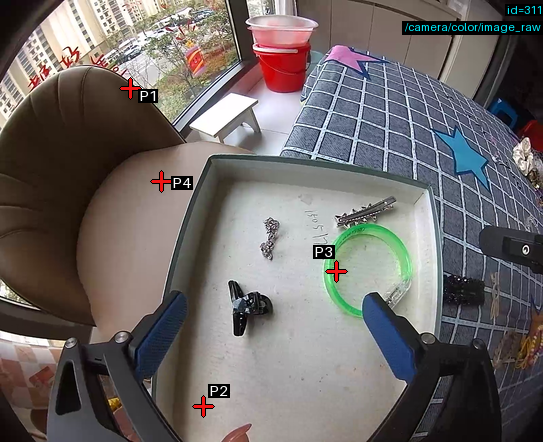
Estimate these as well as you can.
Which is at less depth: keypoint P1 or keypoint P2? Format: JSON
{"answer": "keypoint P2"}
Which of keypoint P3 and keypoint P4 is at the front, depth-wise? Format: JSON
{"answer": "keypoint P3"}
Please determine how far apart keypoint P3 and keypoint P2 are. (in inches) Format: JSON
{"answer_in": 6.7}
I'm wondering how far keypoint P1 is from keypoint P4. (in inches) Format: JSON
{"answer_in": 9.0}
